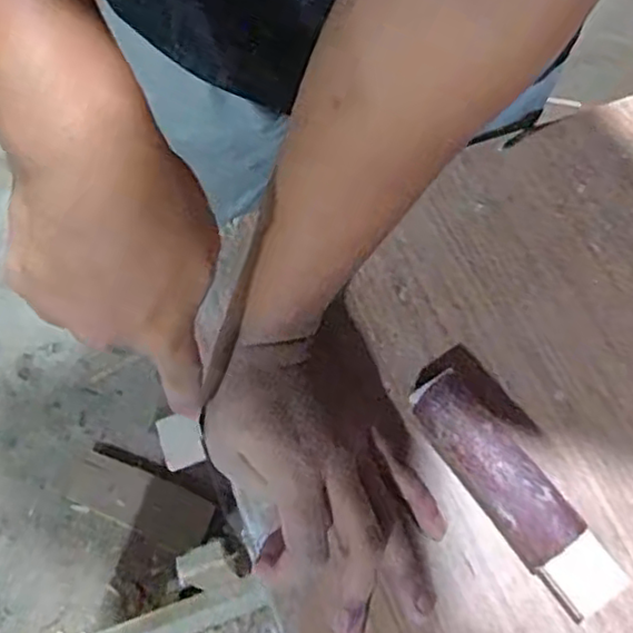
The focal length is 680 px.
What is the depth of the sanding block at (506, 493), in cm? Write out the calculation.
Edge pixels: (425, 381), (607, 607)
Real size ~ 15.5 cm
Apparent size = sqrt((607 - 425)**2 + (607 - 381)**2) = 290 px
Distance from the camera = focal length * real size / apparent size = 680 * 15.5 / 290 = 36.3 cm
